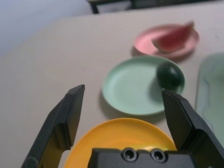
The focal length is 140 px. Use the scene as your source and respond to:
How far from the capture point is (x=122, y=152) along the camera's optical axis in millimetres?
61

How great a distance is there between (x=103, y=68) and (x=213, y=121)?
29.4 centimetres

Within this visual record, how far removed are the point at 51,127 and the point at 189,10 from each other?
63.5 cm

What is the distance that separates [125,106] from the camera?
11.27 inches

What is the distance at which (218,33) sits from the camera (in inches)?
15.18

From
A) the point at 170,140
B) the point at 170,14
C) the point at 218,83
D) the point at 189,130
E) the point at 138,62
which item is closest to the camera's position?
the point at 189,130

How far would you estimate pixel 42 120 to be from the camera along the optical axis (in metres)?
0.33

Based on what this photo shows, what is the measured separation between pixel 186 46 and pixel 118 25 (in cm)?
32.1

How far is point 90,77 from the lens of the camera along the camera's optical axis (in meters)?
0.40

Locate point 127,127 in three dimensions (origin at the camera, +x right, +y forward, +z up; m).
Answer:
(0.030, 0.255, -0.079)

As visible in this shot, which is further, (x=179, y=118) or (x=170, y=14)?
(x=170, y=14)

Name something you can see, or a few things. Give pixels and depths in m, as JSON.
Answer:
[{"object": "avocado", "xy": [170, 75], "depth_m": 0.279}, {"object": "wedge", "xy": [173, 35], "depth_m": 0.363}]

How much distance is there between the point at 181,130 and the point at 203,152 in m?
0.02

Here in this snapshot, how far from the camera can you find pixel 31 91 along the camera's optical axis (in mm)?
430

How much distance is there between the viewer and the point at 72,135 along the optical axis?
9.0cm

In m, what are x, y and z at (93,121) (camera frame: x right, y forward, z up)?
(-0.039, 0.291, -0.077)

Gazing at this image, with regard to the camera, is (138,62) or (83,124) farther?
(138,62)

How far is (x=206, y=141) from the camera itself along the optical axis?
0.242 ft
